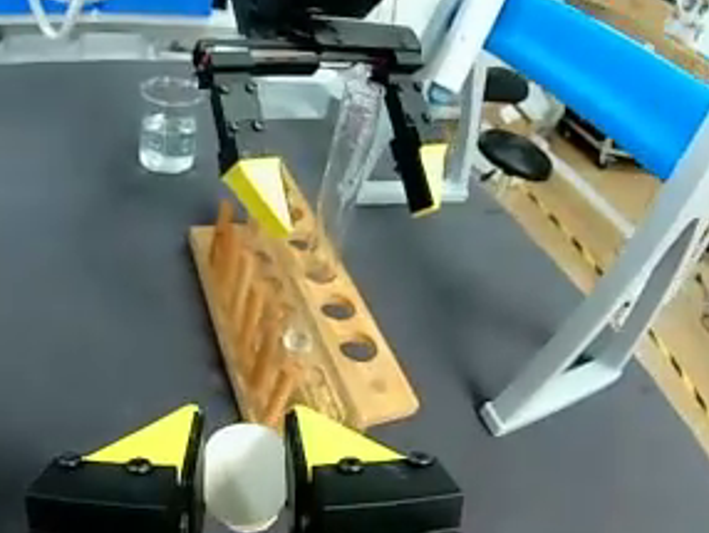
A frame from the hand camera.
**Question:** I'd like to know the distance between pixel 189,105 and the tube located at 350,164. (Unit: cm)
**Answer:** My estimate is 26.8 centimeters.

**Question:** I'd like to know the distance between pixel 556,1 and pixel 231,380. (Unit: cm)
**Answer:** My estimate is 37.5 centimeters.

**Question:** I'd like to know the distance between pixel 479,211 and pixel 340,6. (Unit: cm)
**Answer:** My estimate is 39.8 centimeters.

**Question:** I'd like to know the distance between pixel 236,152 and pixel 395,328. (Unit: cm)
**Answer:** My estimate is 24.2 centimeters.

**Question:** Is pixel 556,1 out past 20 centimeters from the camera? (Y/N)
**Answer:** Y

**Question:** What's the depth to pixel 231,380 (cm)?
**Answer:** Depth: 33.8 centimeters.

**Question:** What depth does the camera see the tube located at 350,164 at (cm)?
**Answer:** 26.9 centimeters from the camera.

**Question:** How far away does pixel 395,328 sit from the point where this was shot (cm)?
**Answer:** 43.0 centimeters, roughly.

